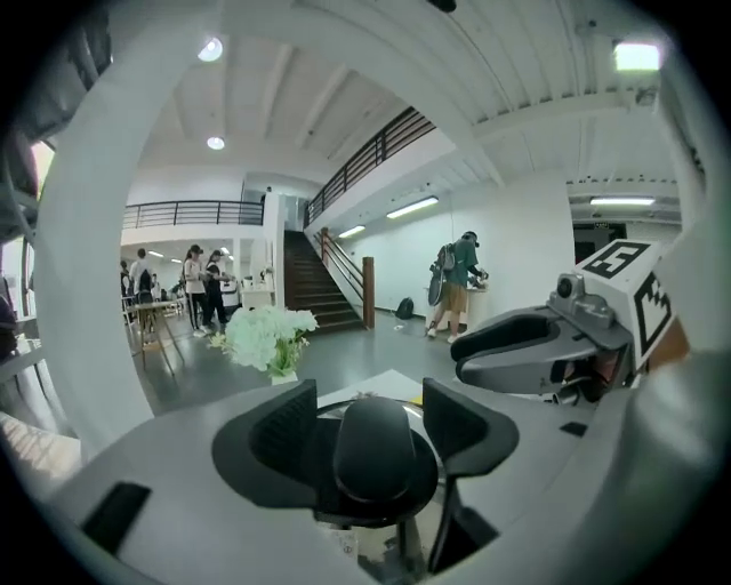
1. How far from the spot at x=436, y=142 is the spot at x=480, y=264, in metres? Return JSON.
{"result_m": 2.00}
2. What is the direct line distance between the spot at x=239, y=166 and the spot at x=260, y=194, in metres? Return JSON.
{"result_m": 1.41}
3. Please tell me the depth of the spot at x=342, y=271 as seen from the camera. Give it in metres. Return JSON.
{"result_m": 3.97}
